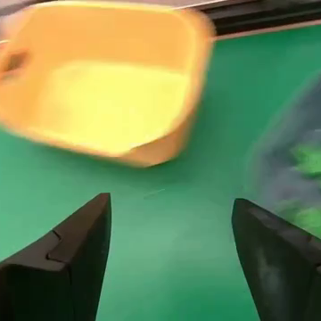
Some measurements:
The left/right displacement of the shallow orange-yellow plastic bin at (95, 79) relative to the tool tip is 6 centimeters left.
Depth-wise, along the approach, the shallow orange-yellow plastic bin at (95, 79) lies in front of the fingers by 17 centimeters.
